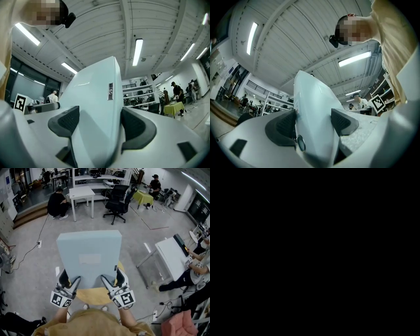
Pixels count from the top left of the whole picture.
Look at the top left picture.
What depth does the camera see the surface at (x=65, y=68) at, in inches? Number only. 104.7
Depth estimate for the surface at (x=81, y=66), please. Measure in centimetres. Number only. 246.8
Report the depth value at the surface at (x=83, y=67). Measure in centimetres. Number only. 260.0
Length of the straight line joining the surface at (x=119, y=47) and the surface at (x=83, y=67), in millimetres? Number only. 1824
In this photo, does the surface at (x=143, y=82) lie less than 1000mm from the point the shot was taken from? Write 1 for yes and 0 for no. 0
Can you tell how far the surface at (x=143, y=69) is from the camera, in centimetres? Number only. 328.3
